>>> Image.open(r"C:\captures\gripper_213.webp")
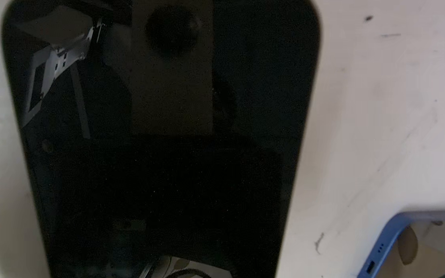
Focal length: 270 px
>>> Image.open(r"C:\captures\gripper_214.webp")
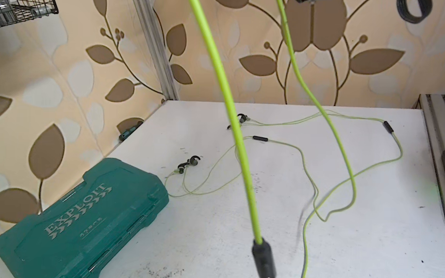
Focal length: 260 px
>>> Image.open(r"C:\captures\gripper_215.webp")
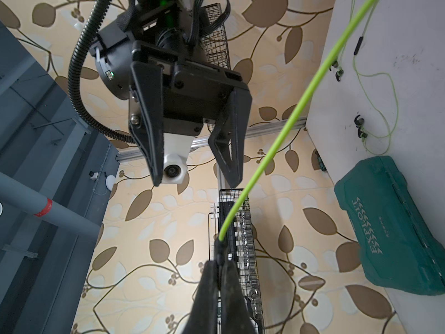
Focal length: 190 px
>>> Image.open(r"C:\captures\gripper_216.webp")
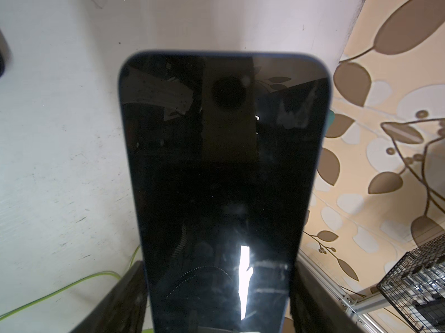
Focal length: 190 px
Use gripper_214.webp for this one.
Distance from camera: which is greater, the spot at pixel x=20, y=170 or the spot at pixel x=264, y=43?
The spot at pixel x=264, y=43 is farther.
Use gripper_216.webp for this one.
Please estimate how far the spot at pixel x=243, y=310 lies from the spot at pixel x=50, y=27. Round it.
Close to 7 inches.
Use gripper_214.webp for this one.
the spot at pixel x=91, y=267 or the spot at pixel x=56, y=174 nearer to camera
The spot at pixel x=91, y=267, it seems.
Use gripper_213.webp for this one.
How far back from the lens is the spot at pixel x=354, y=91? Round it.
It's roughly 5 inches from the lens.
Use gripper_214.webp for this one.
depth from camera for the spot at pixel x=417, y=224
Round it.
It's about 14 inches away.
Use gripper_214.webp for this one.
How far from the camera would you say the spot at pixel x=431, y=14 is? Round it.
Somewhere near 22 inches.
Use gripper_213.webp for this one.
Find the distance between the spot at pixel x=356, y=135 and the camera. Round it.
5 inches, roughly.
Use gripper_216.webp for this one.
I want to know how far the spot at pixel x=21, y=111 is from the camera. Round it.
It's 4 inches away.
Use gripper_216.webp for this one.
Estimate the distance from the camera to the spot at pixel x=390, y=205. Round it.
Approximately 19 inches.
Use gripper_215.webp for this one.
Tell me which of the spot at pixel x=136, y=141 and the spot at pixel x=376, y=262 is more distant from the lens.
The spot at pixel x=376, y=262 is farther.
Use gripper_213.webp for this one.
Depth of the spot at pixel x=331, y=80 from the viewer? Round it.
The spot at pixel x=331, y=80 sits about 5 inches away.
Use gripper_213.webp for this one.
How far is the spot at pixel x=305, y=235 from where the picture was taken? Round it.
Estimated at 6 inches.
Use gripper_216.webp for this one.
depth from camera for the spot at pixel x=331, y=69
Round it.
Looks like 16 inches.
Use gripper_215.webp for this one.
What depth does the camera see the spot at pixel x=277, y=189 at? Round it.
About 29 inches.
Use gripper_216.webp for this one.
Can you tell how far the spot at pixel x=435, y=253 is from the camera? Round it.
Maybe 13 inches.
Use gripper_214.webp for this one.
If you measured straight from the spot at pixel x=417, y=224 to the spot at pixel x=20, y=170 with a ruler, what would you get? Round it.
I'd say 28 inches.
